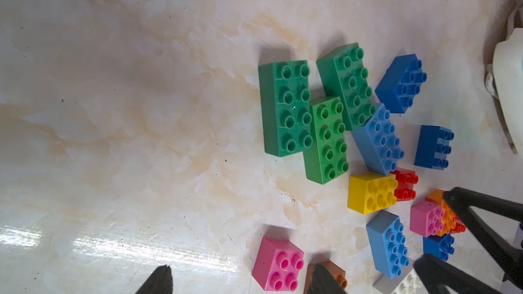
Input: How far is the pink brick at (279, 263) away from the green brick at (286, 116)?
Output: About 0.103 metres
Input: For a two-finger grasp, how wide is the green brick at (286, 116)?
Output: About 0.035 metres
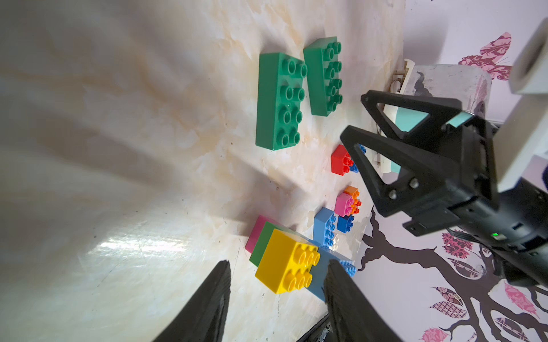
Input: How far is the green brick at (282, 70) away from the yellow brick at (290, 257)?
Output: About 0.115 metres
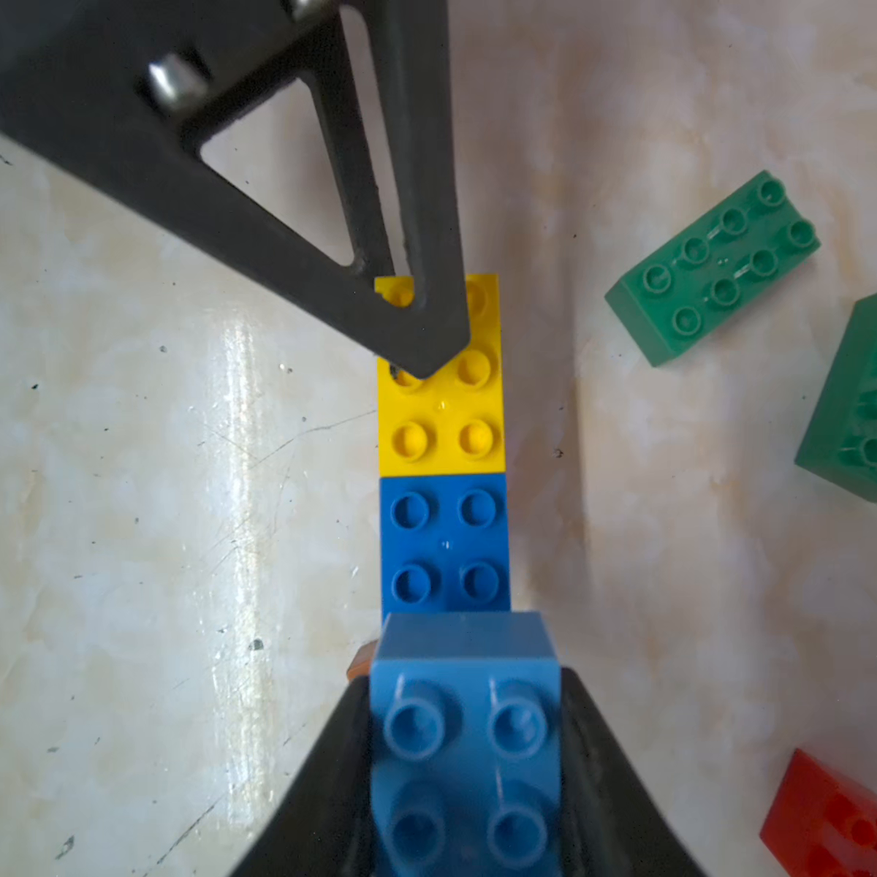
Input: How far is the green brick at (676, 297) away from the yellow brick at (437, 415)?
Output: About 0.099 metres
